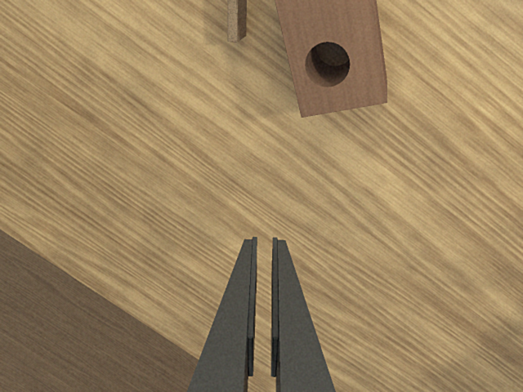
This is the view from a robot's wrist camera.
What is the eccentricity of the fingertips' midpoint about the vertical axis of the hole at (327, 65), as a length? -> 0.012 metres
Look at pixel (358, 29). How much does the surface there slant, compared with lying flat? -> 0°
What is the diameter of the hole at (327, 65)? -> 0.036 metres
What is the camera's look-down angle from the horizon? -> 57°
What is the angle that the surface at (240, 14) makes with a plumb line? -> 1°
